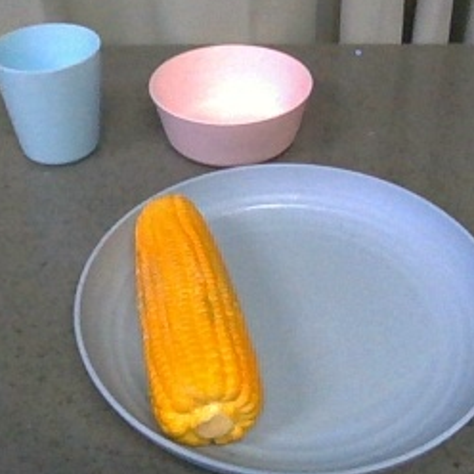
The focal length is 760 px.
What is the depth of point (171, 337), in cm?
35.2
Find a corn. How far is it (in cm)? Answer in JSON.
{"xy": [205, 381], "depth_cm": 33.1}
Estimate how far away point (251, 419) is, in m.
0.34
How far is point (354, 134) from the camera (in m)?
0.58
